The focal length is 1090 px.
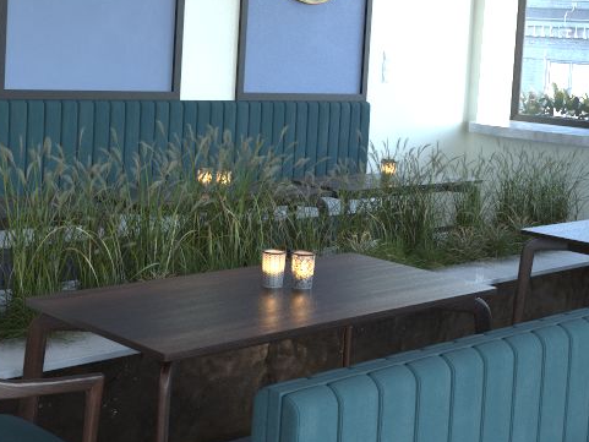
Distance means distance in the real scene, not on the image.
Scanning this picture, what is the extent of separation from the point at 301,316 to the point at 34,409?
86 centimetres

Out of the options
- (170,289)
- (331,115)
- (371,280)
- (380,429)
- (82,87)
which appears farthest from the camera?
(331,115)

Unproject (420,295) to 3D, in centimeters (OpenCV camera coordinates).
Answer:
(42, 25, 363)

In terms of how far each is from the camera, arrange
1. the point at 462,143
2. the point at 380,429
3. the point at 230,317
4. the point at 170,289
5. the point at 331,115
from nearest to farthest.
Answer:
the point at 380,429 < the point at 230,317 < the point at 170,289 < the point at 331,115 < the point at 462,143

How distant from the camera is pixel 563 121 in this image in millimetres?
8991

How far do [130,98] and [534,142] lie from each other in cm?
354

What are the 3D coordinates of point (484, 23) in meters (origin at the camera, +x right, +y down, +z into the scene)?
(1.58, -1.64, 8.92)

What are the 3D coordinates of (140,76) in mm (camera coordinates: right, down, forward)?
(-962, -901, 6739)

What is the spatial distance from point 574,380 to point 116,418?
189 cm

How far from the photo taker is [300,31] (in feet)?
25.0

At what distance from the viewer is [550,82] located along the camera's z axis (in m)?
9.07

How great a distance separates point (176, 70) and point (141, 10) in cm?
46

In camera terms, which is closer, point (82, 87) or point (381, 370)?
point (381, 370)

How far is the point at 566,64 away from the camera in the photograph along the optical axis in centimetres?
894

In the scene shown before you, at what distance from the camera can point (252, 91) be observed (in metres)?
7.41

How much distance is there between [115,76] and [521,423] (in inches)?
184

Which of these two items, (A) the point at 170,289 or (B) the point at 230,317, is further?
(A) the point at 170,289

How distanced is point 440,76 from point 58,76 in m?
3.57

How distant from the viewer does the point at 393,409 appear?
210 centimetres

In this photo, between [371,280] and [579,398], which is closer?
[579,398]

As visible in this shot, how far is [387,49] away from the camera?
8.29m

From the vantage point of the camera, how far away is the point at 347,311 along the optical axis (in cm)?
337

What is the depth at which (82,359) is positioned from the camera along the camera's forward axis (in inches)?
146
